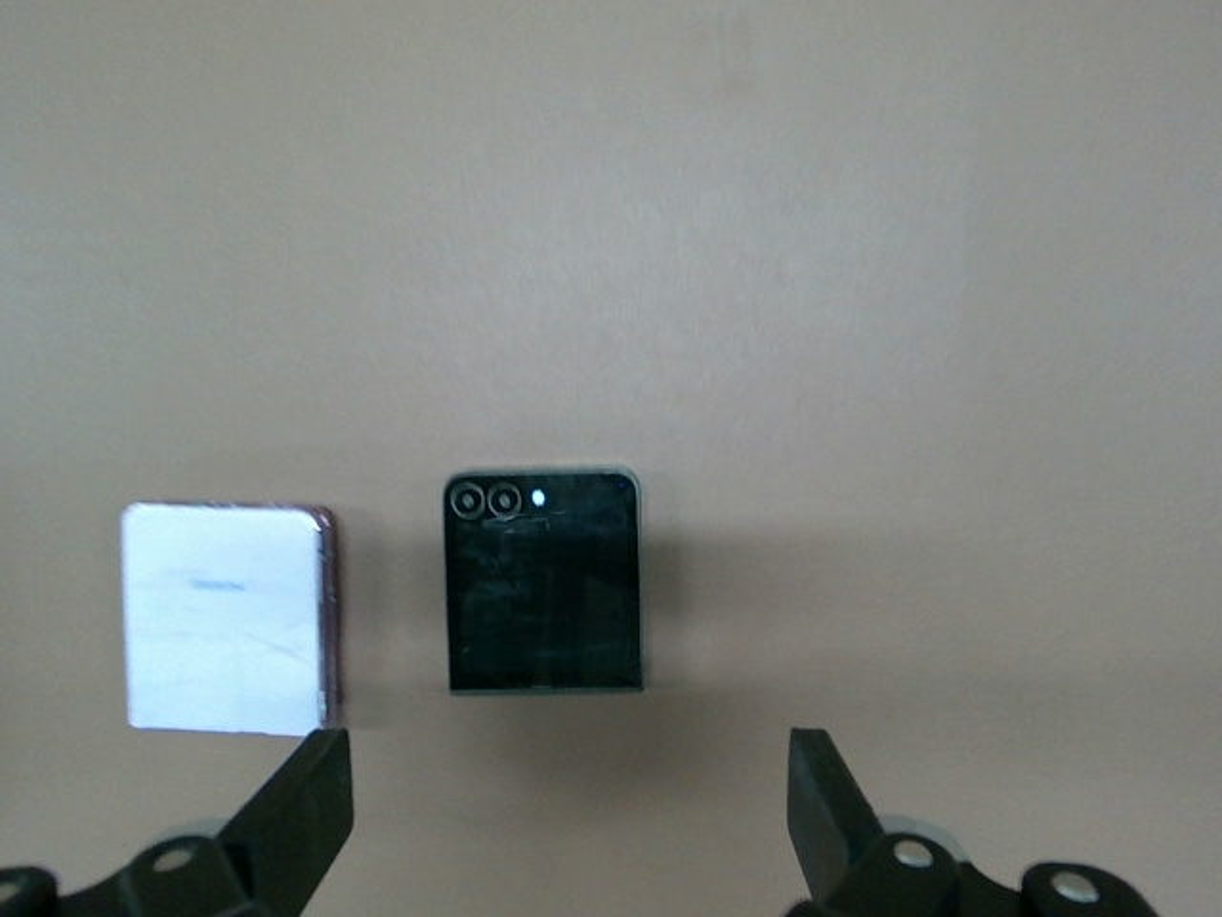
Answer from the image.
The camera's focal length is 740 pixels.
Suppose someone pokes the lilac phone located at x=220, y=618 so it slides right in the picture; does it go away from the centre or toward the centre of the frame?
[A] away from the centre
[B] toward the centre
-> B
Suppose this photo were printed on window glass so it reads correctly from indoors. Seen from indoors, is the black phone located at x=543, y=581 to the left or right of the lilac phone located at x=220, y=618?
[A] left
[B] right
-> B
